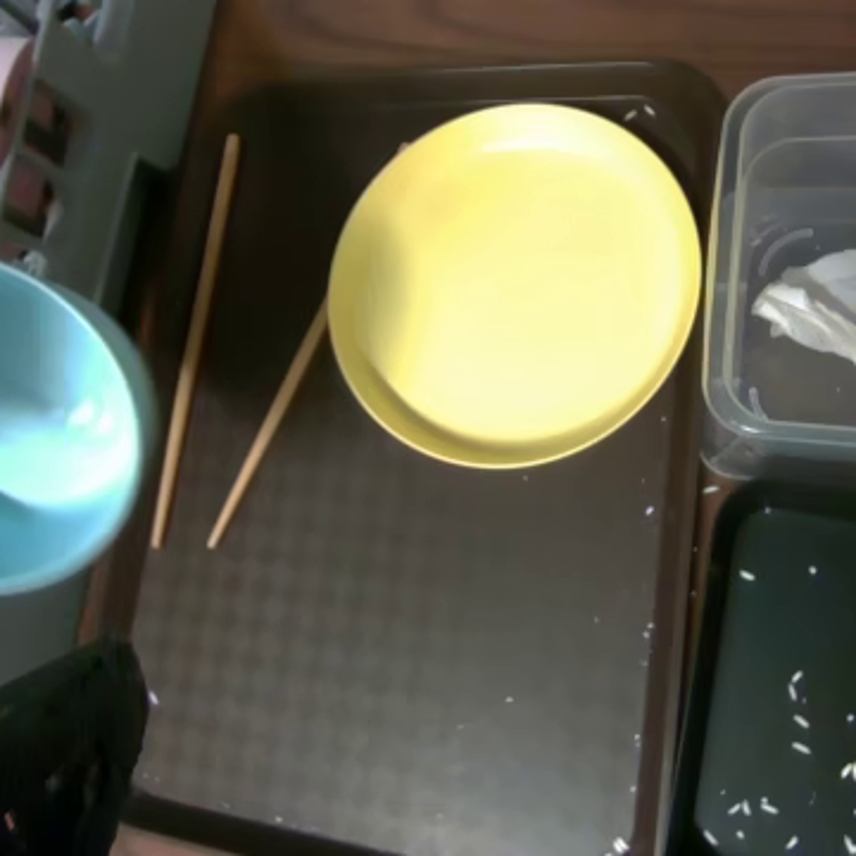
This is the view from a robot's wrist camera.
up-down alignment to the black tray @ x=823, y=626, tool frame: 144 millimeters down.
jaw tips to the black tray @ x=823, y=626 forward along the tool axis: 193 millimeters.
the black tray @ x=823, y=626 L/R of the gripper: Right.
